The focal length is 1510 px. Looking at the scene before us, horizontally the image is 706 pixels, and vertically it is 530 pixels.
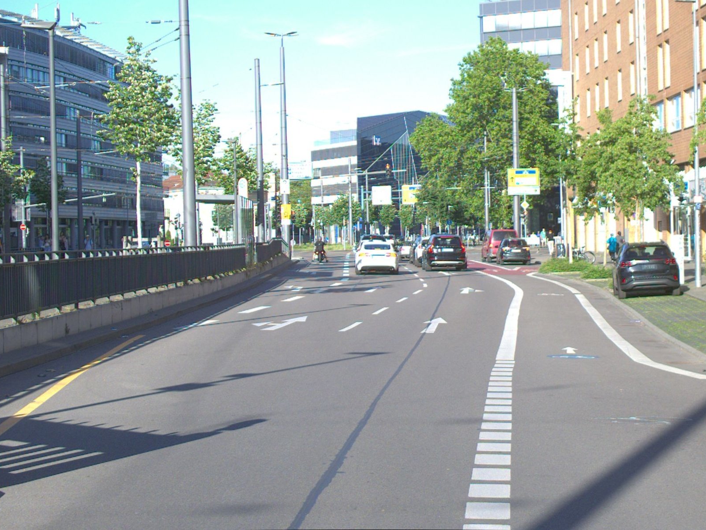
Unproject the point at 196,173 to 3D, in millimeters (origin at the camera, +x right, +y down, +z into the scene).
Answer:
(-4962, -2869, 48040)

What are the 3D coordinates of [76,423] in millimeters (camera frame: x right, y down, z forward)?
(-2375, 1349, 13019)

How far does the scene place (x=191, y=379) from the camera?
17.3 meters

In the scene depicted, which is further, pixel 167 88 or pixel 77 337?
pixel 167 88

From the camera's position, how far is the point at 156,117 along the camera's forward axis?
35.2 m

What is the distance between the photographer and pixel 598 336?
91.3 feet

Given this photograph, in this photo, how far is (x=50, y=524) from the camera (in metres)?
8.37

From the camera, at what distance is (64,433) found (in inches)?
483

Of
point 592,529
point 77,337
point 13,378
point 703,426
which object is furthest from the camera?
point 77,337

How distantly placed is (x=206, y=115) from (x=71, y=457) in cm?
3086

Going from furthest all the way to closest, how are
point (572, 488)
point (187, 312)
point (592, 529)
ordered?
1. point (187, 312)
2. point (572, 488)
3. point (592, 529)

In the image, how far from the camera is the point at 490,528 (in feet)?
27.5

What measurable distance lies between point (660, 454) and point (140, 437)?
13.4 feet

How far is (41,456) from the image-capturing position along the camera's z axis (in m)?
10.9

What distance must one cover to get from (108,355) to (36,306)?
1220 millimetres

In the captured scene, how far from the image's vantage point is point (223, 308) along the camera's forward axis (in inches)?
1423

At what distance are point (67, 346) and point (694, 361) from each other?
8847mm

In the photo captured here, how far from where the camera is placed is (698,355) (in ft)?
73.5

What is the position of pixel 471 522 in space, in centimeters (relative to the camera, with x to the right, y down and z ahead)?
(66, 142, 844)

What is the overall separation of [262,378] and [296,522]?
355 inches

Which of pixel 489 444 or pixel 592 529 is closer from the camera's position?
pixel 592 529

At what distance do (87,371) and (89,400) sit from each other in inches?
141

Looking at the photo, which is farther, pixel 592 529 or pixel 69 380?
pixel 69 380
